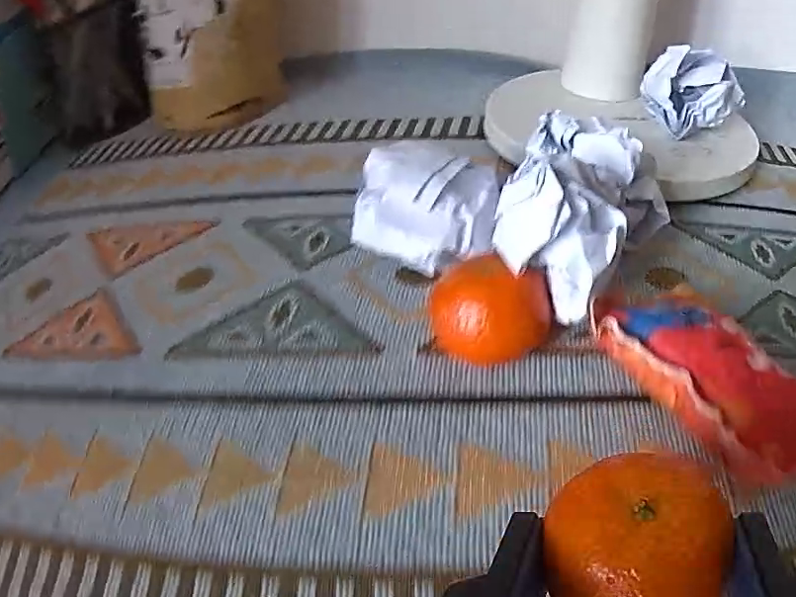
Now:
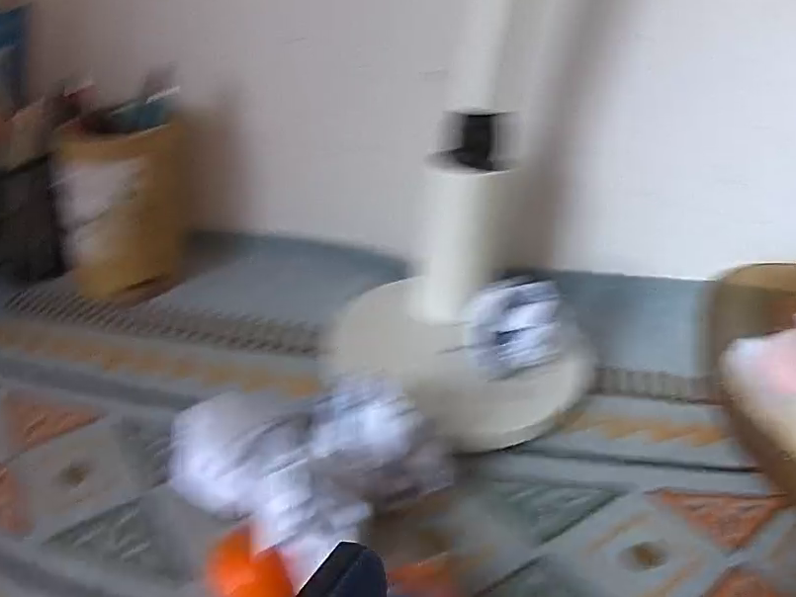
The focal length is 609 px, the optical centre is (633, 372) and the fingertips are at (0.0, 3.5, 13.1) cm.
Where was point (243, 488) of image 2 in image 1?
[458, 221]
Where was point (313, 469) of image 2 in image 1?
[559, 172]
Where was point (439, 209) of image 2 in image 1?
out of view
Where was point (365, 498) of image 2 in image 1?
[617, 207]
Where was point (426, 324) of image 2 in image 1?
[586, 98]
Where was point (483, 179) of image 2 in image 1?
out of view
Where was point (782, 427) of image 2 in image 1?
out of view
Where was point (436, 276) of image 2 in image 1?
[596, 50]
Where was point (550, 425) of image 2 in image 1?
[741, 180]
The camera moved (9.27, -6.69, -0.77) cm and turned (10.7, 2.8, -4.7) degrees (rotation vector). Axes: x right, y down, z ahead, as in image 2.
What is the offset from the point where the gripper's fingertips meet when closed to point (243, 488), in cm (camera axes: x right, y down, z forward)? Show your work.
In image 1: (458, 221)
Lens distortion: too large to triangulate
Depth by eye ≈ 21.1 cm
Right of the camera ≈ -16.1 cm
Down from the camera ≈ 4.8 cm
From the fingertips = (right, down, depth) − fingertips = (-16.1, 4.8, 21.1) − (0.0, 3.5, 13.1) = (-16.1, 1.3, 8.0) cm
Between the fingers? no
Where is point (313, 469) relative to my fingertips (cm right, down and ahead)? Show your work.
In image 1: (559, 172)
Lens distortion: too large to triangulate
Depth by eye ≈ 20.2 cm
Right of the camera ≈ -11.9 cm
Down from the camera ≈ 3.6 cm
From the fingertips = (right, down, depth) − fingertips = (-11.9, 3.6, 20.2) − (0.0, 3.5, 13.1) = (-11.9, 0.1, 7.1) cm
Between the fingers? no
